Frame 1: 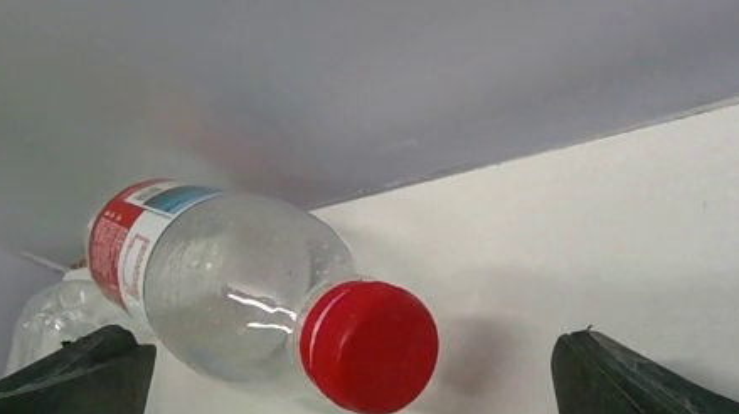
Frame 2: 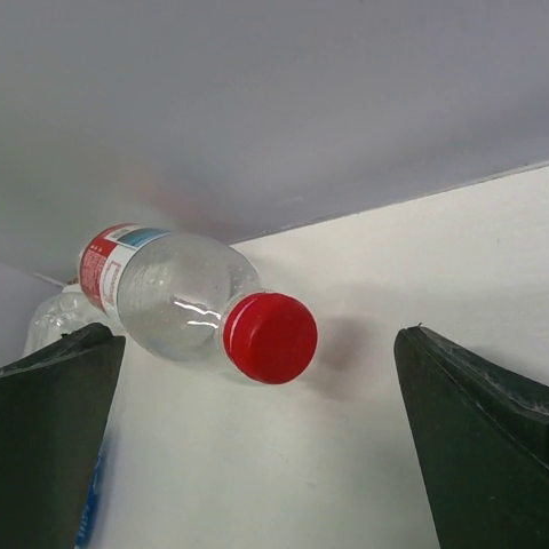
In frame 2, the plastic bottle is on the left.
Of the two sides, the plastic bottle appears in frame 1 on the left.
